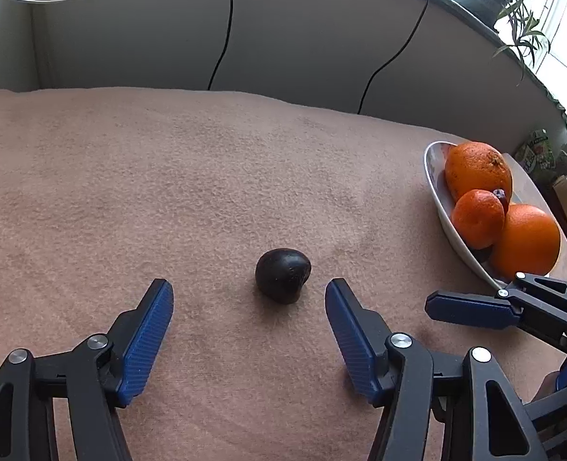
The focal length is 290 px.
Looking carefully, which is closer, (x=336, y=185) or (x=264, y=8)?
(x=336, y=185)

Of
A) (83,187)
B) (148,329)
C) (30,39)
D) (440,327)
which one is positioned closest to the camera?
(148,329)

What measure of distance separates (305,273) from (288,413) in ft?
0.220

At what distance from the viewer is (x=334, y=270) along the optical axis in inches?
6.46

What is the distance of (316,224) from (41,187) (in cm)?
17.5

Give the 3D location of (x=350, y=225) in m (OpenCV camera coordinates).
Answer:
(0.044, -0.003, 0.188)

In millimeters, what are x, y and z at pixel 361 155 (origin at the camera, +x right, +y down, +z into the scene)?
(69, -64, 243)

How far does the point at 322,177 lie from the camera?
20.8 cm

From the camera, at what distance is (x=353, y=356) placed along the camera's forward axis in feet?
0.288

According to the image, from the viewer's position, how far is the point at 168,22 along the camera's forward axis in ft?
0.884

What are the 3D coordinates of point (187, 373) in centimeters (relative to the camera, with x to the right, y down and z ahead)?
(-3.9, 6.1, 10.8)

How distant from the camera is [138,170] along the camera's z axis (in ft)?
0.528

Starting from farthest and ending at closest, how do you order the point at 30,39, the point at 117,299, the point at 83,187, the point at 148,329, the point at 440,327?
the point at 30,39, the point at 440,327, the point at 83,187, the point at 117,299, the point at 148,329

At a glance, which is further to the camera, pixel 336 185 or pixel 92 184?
pixel 336 185

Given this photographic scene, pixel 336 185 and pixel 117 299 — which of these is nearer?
pixel 117 299

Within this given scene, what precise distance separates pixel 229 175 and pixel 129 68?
10.73 inches

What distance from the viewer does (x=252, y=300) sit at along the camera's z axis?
5.47 inches

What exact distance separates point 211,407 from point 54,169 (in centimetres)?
16.5

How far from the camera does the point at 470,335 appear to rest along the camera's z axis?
0.537 ft

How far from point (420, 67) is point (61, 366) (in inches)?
22.03

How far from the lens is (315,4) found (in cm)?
29.3

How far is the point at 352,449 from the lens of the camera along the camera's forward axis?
0.346 feet

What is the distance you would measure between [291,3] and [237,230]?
0.313 m
